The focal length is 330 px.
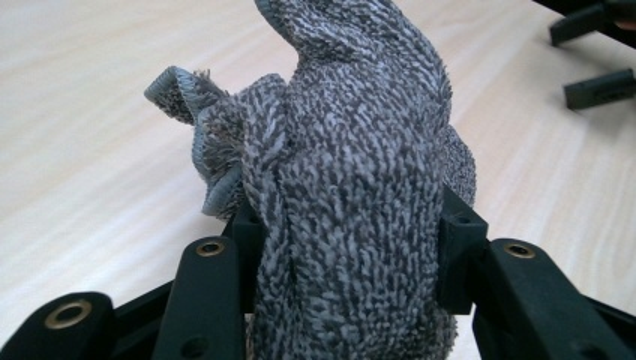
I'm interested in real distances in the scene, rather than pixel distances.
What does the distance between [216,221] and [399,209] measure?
127 mm

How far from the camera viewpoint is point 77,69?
0.714 ft

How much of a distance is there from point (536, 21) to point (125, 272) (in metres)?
0.45

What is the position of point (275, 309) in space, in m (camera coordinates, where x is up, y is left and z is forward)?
(-0.028, 0.009, 0.071)

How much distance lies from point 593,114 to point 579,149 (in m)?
0.05

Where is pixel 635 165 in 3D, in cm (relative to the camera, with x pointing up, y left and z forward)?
(1.1, -24.2, 24.7)

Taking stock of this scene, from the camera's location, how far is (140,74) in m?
0.22

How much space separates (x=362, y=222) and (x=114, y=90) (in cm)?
21.4

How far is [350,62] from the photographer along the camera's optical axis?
0.08m

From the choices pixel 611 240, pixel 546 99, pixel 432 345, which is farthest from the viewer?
pixel 546 99

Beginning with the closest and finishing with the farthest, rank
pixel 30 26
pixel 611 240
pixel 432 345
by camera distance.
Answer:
pixel 432 345 → pixel 611 240 → pixel 30 26

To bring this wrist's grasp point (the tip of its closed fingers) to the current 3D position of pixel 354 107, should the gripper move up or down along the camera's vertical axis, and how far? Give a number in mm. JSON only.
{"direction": "up", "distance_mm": 24}

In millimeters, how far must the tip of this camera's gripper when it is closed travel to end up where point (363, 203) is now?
46

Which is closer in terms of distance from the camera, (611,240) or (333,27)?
(333,27)

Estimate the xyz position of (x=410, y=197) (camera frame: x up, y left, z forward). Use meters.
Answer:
(-0.004, -0.020, 0.069)

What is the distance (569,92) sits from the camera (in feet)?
0.85

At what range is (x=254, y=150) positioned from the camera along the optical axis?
0.246ft

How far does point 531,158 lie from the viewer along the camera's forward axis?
235mm

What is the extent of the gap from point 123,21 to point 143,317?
0.877 ft

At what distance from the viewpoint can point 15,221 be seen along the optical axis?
0.519ft

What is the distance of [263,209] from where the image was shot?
0.07 meters

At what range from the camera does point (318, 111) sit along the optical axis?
7.4cm

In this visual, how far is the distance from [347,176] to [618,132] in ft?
1.04

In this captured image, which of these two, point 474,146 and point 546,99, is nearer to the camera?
point 474,146

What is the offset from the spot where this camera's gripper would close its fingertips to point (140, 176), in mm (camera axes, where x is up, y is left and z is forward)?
(10, 109, 68)

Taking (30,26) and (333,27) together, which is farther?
(30,26)

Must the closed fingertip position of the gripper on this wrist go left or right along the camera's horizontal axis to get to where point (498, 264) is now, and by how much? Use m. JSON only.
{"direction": "right", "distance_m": 0.026}
